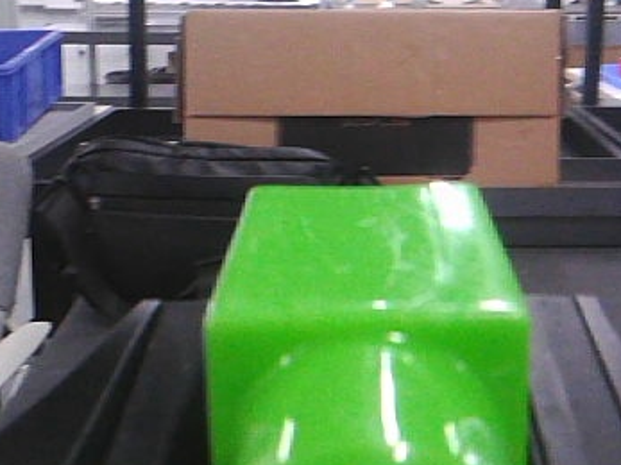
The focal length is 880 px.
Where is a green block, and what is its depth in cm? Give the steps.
Position in the image: (369, 322)
Edge pixels: (208, 378), (528, 378)
Size in the image = 528 - 208 = 320 px
True size ≈ 3.0 cm
Depth = focal length * true size / size in the image = 880 * 3.0 / 320 = 8.2 cm
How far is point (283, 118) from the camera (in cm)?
103.3
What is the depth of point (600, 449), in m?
0.081
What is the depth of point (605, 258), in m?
1.022
